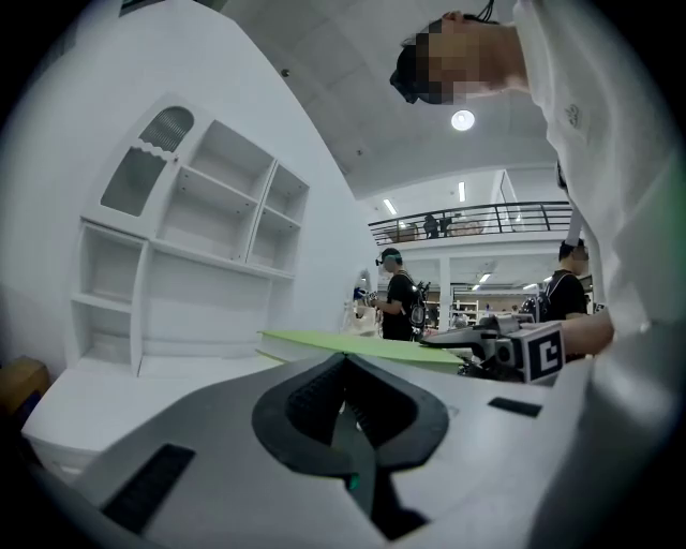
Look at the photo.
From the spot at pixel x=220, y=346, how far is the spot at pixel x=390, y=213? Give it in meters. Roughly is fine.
Approximately 6.2m.
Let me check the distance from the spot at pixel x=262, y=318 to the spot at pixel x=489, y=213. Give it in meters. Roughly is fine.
Best guess: 5.4m.
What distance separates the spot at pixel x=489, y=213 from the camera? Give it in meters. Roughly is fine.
About 3.3m from the camera.
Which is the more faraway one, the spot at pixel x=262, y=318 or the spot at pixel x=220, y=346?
The spot at pixel x=262, y=318, it's more distant.
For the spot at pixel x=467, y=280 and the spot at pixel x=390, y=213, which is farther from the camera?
The spot at pixel x=390, y=213 is the more distant one.
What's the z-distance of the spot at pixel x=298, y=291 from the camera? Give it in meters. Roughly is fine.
Looks like 1.2m.
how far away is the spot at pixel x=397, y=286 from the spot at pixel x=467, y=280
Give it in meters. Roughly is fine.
They're about 4.6m apart.
